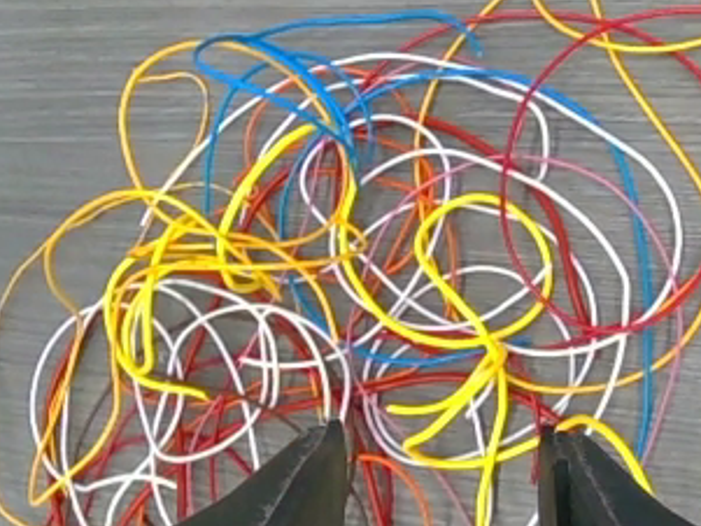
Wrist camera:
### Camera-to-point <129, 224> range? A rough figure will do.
39cm

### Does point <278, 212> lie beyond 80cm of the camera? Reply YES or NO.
NO

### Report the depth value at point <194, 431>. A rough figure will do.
35cm

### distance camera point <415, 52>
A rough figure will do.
36cm

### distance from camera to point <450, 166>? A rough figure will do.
34cm

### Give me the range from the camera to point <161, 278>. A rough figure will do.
37cm

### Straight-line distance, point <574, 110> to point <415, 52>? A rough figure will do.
7cm

